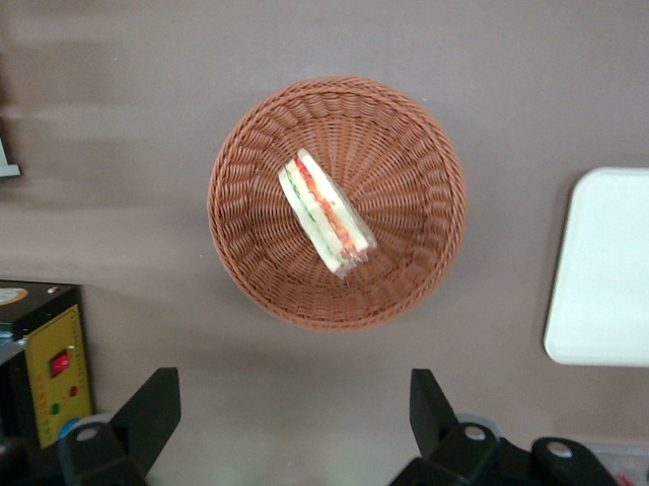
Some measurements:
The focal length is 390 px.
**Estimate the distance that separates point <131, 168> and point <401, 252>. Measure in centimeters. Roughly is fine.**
36 cm.

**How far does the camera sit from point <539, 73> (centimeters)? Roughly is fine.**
45 cm.

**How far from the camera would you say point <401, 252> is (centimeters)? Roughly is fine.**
50 cm.

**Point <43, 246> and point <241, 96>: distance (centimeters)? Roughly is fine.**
34 cm.

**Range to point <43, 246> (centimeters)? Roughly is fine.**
52 cm.

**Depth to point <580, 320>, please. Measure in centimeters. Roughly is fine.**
53 cm.

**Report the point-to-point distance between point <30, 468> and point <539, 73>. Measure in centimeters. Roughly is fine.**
54 cm.

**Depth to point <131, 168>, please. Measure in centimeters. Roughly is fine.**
49 cm.

